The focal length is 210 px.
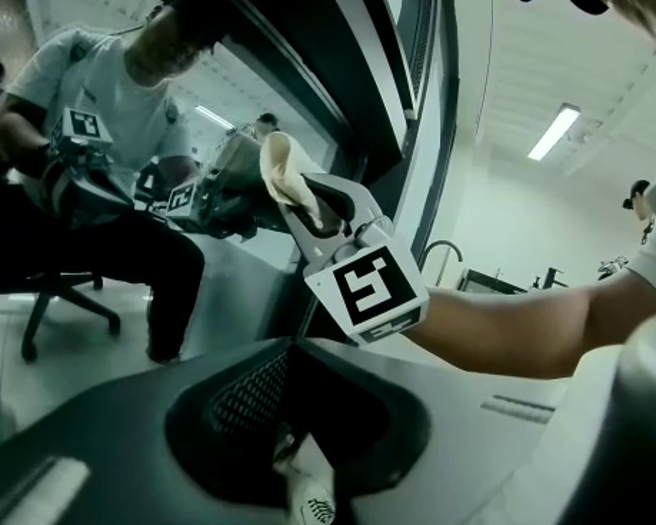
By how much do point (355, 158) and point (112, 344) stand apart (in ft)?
3.612

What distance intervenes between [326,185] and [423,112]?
0.391m

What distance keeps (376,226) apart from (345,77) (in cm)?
21.7

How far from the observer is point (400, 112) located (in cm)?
34.5

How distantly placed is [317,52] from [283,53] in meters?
0.046

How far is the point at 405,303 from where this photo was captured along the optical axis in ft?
0.510

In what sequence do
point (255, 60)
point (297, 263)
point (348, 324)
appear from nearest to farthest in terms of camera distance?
point (348, 324), point (255, 60), point (297, 263)

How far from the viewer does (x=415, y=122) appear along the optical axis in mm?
421

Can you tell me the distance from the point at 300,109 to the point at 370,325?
0.388 metres

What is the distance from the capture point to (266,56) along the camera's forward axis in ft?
0.672

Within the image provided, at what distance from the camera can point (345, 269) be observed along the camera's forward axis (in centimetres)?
18.4

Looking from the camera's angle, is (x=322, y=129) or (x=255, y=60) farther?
(x=322, y=129)

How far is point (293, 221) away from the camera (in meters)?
0.237

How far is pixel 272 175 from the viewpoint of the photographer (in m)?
0.199

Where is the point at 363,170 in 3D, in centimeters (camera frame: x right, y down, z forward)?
(8.7, -21.0, 47.7)

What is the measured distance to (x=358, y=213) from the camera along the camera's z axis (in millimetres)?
223

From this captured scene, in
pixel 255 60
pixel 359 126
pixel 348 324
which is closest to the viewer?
pixel 348 324

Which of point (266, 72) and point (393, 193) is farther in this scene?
point (393, 193)

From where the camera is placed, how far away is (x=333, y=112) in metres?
0.323

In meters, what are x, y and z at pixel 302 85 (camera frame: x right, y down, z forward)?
(-0.030, -0.268, 0.263)

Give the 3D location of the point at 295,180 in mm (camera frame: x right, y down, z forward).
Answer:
(-32, -83, 208)

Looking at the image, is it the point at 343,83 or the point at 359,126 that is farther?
the point at 359,126

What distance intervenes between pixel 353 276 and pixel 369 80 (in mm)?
252
